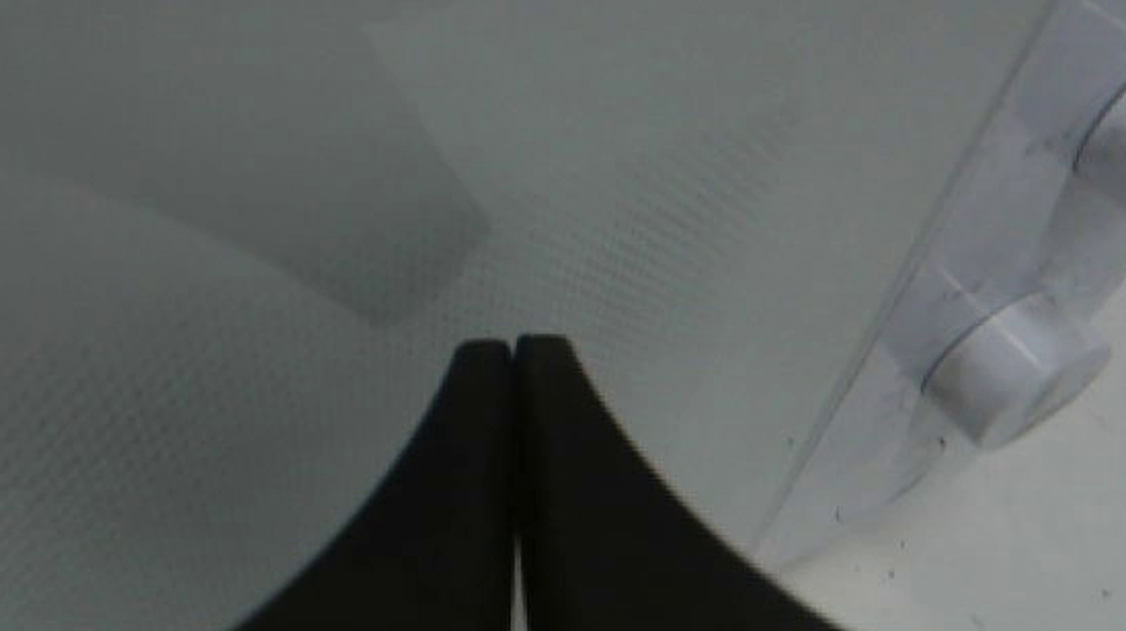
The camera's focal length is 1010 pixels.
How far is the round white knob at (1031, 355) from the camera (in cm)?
21.4
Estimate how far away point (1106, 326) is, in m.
0.399
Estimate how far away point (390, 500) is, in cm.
8.3
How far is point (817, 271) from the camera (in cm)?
17.6
